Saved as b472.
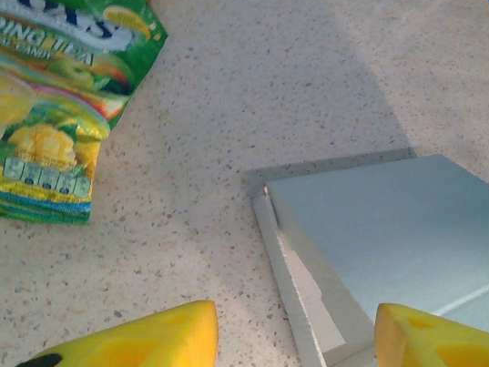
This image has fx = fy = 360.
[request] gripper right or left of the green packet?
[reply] Right.
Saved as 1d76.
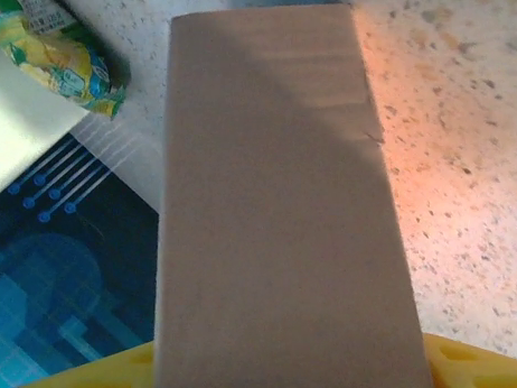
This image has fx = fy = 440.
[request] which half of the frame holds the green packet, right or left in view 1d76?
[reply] Left.
